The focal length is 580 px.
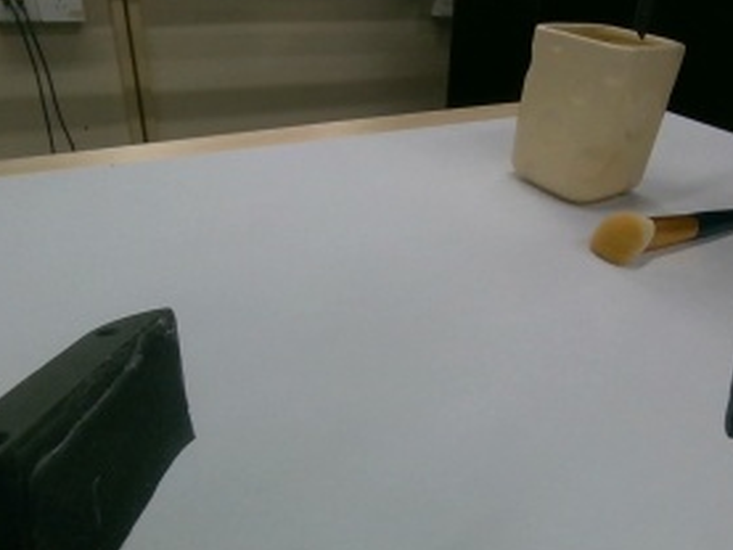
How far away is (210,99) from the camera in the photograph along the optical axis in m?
1.553

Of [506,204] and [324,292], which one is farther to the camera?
[506,204]

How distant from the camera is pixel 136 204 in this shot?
36.4 centimetres

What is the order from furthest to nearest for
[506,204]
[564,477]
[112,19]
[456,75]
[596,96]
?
[456,75] → [112,19] → [506,204] → [596,96] → [564,477]

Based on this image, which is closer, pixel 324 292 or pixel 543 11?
pixel 324 292

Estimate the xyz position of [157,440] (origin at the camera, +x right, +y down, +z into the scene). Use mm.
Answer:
(-30, 24, 85)

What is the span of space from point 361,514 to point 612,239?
0.233 metres

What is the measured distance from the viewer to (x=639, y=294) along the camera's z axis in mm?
309

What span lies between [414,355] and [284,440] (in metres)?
0.072

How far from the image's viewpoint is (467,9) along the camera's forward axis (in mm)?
1381

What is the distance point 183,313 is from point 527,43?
1177 mm

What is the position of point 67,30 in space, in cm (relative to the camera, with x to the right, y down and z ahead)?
(-64.8, -53.2, 129.8)

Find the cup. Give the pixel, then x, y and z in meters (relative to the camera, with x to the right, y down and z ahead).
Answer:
(596,104), at (0.150, -0.111, 0.367)

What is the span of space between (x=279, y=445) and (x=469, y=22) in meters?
1.383

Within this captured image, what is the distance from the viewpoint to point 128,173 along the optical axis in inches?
15.95

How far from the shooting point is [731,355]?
26.6 centimetres

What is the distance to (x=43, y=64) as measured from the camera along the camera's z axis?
51.29 inches

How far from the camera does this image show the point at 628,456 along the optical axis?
0.209 m
